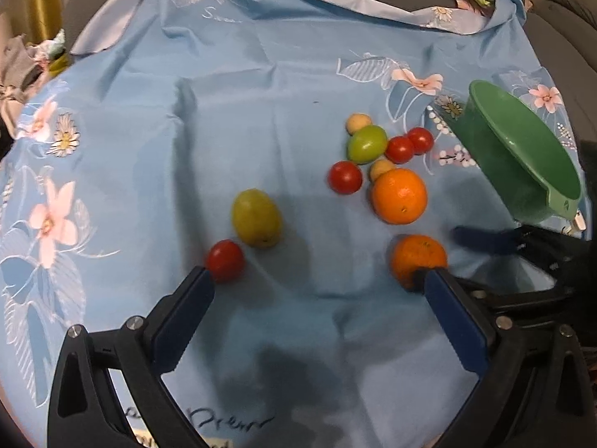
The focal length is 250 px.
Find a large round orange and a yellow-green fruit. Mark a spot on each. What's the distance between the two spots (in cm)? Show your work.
Large round orange: at (399, 193), depth ≈ 18.6 cm
Yellow-green fruit: at (256, 216), depth ≈ 16.3 cm
Offset across the image ≈ 10.2 cm
Depth offset = 18.6 - 16.3 = 2.3 cm
Total distance = √(offset across the image² + depth offset²) = √(10.2² + 2.3²) = 10.5 cm
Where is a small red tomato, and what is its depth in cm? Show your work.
Position in the image: (346, 179)
Edge pixels: (327, 177), (362, 177)
Apparent span = 362 - 327 = 35 px
Physical span ≈ 3.0 cm
Depth = focal length × physical span / apparent span = 250 × 3.0 / 35 = 21.4 cm
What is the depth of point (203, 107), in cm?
24.4
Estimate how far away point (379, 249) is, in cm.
19.6
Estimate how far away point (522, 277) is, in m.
0.188
